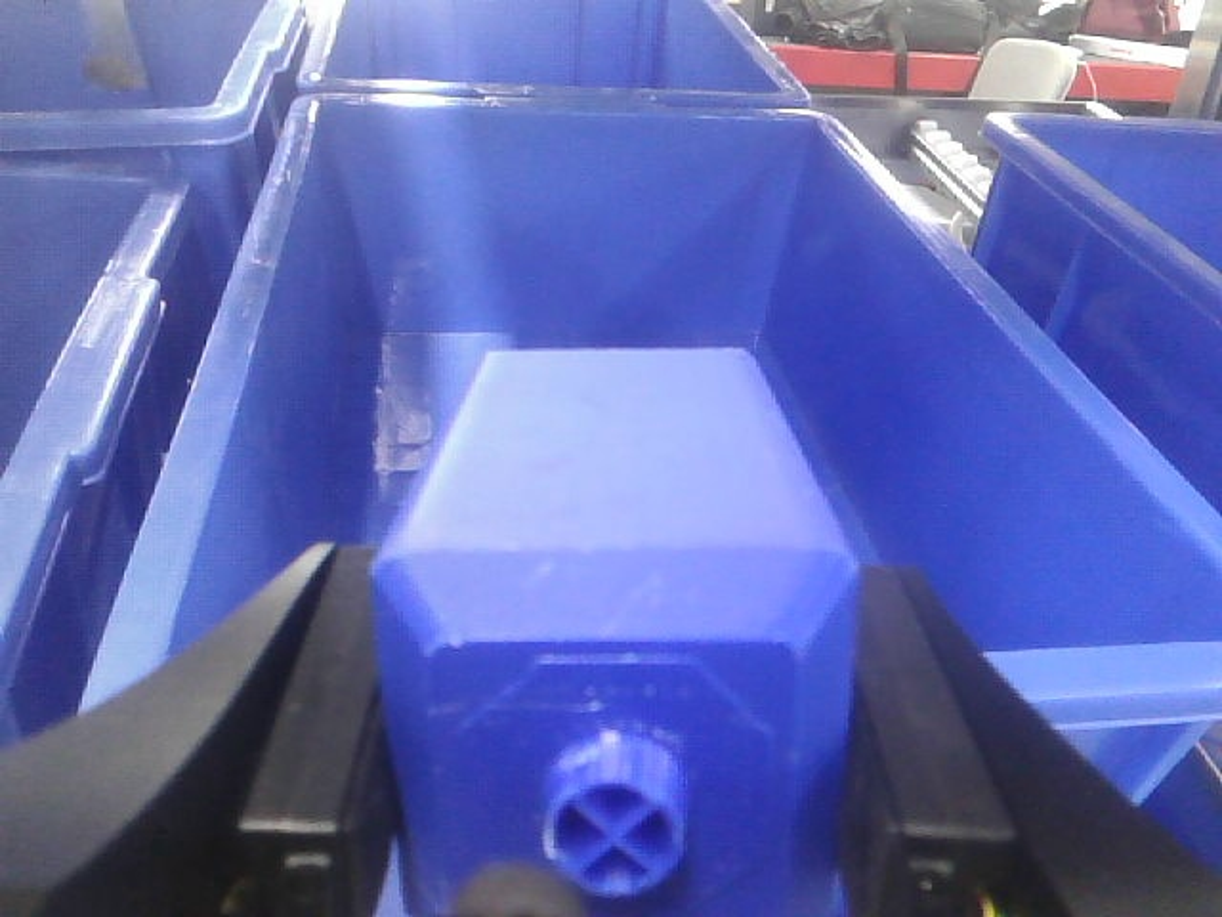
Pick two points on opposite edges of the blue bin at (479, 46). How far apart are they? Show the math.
Actual size ≈ 34.4 cm
Edges: (311, 42), (771, 54)
Size in pixels = √((771 - 311)² + (54 - 42)²) = 460 px
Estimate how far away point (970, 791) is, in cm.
7.3
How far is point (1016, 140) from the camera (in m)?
0.618
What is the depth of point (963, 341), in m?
0.452
